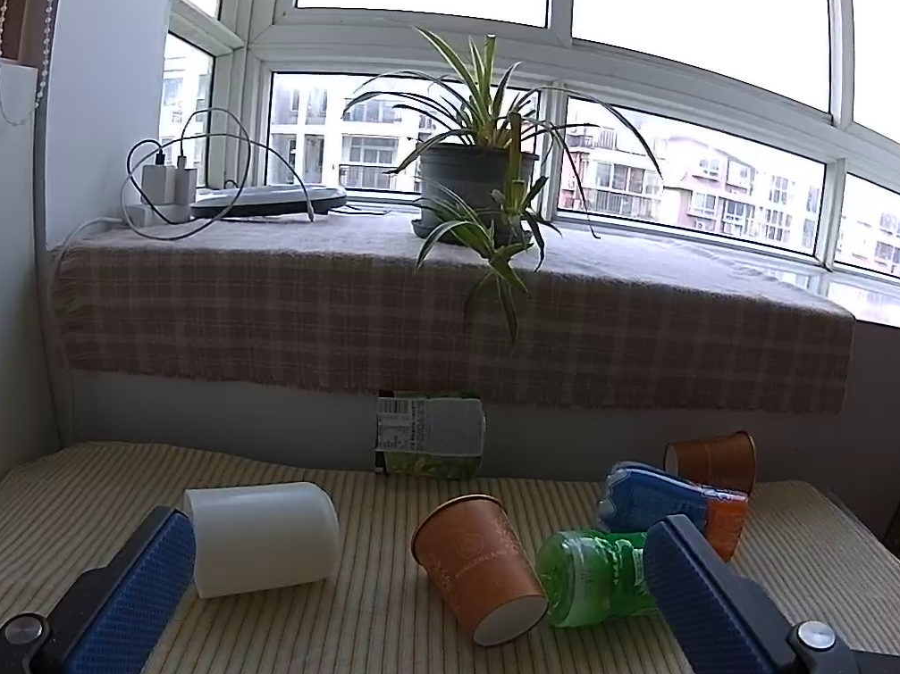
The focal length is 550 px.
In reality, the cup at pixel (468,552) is 60mm wide.
